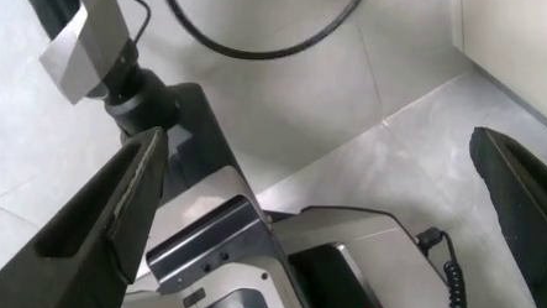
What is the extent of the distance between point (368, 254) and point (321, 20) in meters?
0.42

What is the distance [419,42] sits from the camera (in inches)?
33.51

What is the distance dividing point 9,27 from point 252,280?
51.1 centimetres

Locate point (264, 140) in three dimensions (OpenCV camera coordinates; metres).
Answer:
(-0.019, -0.031, 0.940)

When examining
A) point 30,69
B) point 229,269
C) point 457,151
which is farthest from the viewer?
point 457,151

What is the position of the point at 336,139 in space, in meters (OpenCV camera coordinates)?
(0.158, -0.037, 1.011)

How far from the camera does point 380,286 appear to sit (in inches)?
24.48

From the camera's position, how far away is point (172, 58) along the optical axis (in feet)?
2.41

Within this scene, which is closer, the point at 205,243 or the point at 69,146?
the point at 205,243

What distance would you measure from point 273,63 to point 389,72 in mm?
273

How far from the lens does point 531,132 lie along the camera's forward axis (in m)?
0.84

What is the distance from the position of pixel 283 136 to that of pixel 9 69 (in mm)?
534

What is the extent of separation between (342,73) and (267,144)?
0.24m

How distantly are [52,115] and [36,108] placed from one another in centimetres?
2.8

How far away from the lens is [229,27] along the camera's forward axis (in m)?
0.71

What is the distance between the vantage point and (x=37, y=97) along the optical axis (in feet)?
2.29

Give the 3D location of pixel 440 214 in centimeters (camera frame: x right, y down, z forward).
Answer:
(35.9, 13.0, 86.0)

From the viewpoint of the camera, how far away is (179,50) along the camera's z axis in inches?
28.63

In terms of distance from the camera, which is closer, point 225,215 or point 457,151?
point 225,215

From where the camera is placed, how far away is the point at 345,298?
615 mm

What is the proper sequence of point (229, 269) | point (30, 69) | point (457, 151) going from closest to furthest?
1. point (229, 269)
2. point (30, 69)
3. point (457, 151)

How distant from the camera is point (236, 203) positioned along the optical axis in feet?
1.67
